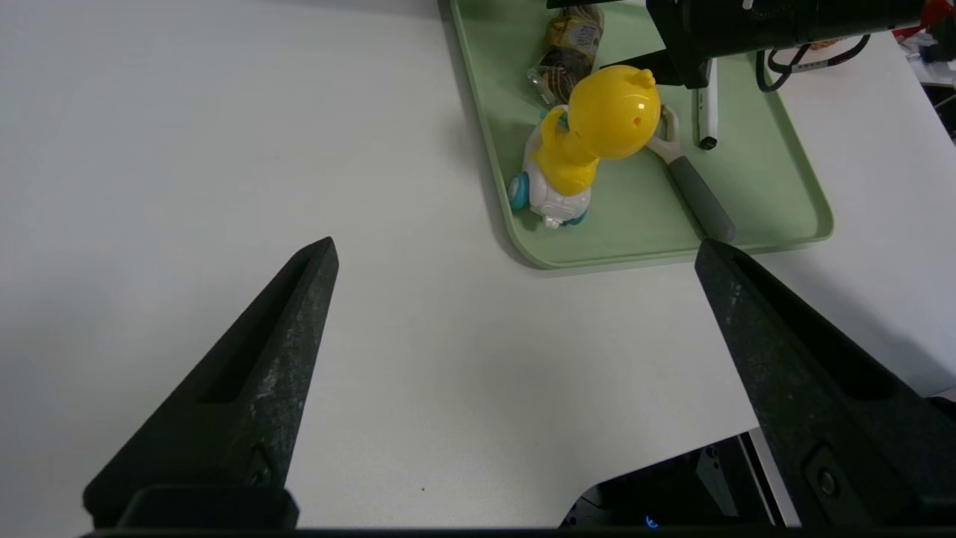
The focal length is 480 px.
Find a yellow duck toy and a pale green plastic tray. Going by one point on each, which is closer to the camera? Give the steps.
Yellow duck toy: pixel (595, 129), depth ≈ 27.7 cm
Pale green plastic tray: pixel (635, 229), depth ≈ 39.3 cm
Depths: 27.7 < 39.3
Closer: yellow duck toy
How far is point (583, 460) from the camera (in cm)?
31.0
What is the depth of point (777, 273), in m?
0.447
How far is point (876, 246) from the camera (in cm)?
52.5
